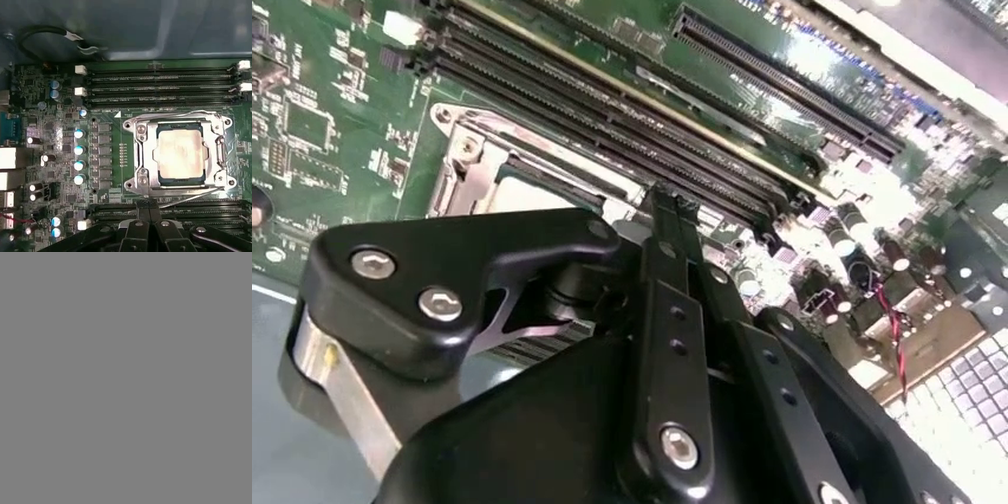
The Euclidean distance from the point at column 217, row 232 to the cpu at column 180, row 152 measures 9 centimeters.
distance from the green motherboard at column 46, row 105 to the point at column 105, row 101 is roughly 6 centimeters
The vector from the point at column 76, row 79 to the point at column 50, row 159 has a length of 7 centimeters.
